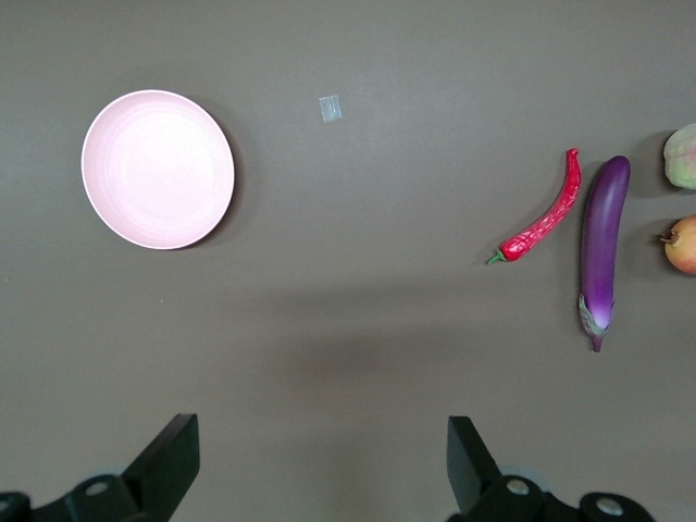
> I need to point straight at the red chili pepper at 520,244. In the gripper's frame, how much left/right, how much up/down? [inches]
right 8.7 in, up 2.3 in
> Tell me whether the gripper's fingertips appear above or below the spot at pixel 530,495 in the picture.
above
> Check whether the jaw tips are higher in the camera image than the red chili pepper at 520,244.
no
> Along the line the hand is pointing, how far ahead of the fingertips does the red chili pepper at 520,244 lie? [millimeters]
370 mm
